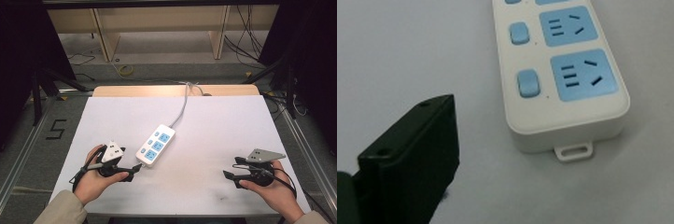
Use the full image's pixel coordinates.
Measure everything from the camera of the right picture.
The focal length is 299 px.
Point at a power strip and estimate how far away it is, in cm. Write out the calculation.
Position in the image: (559, 48)
Edges: (499, 65), (610, 50)
Apparent size = sqrt((610 - 499)^2 + (65 - 50)^2) = 112 px
Real size: about 7.1 cm
Depth = focal length * real size / apparent size = 299 * 7.1 / 112 = 19.0 cm
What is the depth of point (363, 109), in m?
0.208
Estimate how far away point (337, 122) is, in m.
0.202
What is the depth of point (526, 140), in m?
0.167
